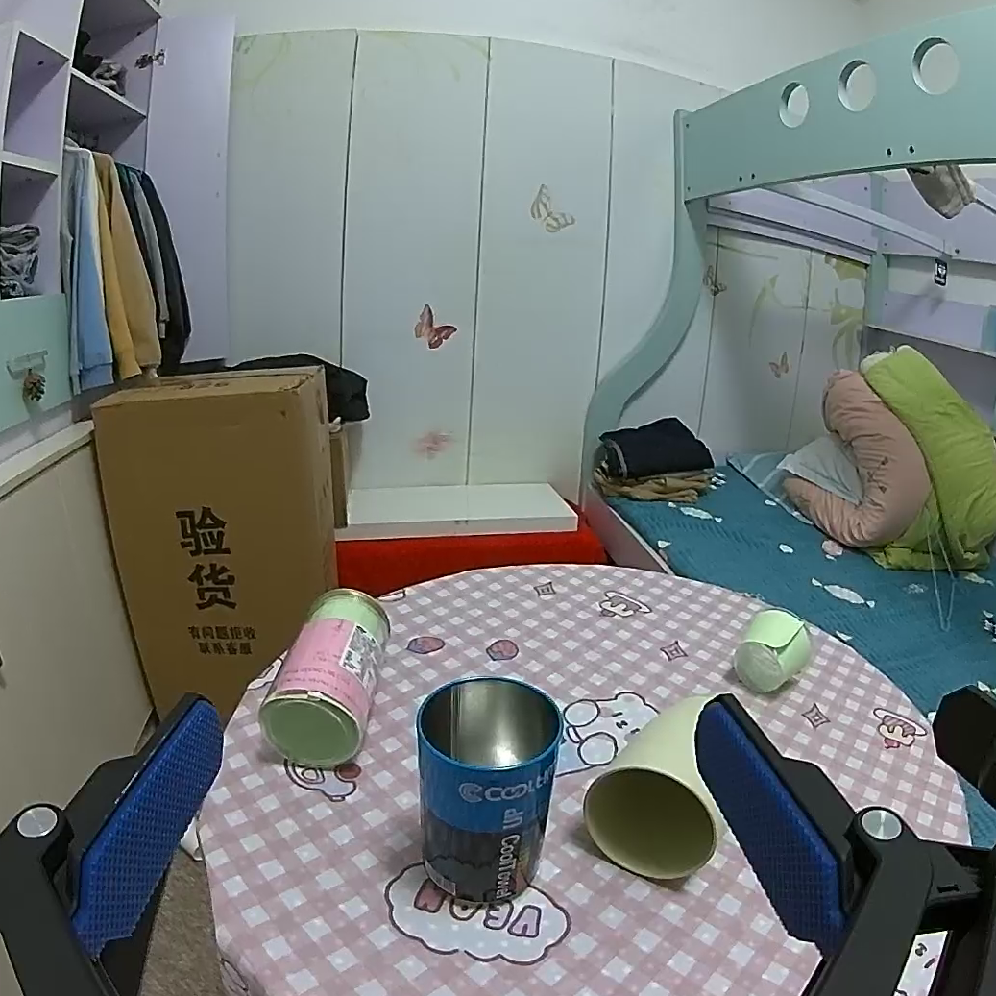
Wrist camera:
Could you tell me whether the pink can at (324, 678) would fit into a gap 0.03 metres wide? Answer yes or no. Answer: no
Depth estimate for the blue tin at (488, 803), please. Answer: about 23.7 centimetres
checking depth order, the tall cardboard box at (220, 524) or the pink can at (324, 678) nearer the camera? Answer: the pink can
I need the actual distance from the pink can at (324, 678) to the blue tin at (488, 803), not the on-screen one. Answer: about 16.0 centimetres
